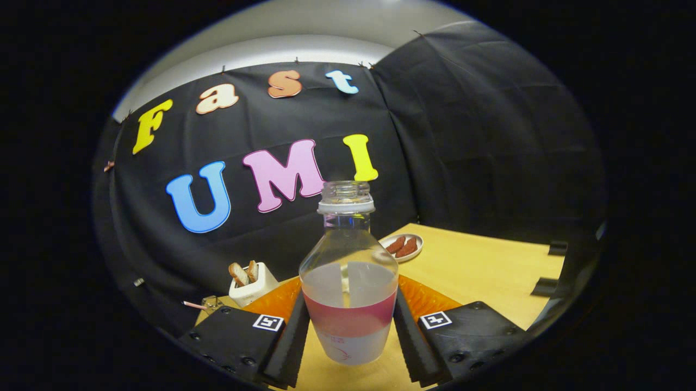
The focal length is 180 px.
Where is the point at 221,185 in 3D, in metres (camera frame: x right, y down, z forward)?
(-0.541, -0.081, 0.578)

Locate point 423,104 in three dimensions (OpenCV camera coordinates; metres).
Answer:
(0.424, -0.687, 0.870)

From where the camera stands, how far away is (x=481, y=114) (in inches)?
24.97

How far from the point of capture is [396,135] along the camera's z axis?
3.549ft

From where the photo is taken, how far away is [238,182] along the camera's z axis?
2.027 feet

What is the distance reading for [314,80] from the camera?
2.591 ft

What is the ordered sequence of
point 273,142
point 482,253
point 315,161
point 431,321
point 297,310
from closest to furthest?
point 431,321, point 297,310, point 482,253, point 273,142, point 315,161

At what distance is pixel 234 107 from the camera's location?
58.1 cm

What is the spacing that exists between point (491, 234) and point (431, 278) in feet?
2.185

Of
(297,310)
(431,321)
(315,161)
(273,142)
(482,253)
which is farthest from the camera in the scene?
(315,161)

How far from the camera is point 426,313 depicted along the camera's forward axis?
7.6 cm

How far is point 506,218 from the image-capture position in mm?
705

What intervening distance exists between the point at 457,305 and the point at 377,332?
0.059 m

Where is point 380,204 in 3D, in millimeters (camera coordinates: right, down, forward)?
(149, 11, 988)

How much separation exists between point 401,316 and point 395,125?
1.230m

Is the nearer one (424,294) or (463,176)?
(424,294)

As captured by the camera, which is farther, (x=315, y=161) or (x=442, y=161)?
(x=442, y=161)

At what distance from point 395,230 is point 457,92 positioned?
101.8 cm

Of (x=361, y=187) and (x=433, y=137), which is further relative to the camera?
(x=433, y=137)

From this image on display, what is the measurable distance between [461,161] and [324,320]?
40.60 inches

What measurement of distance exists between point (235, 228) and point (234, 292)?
354 millimetres

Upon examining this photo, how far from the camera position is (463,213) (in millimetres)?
922

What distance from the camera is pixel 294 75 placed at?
0.726 metres
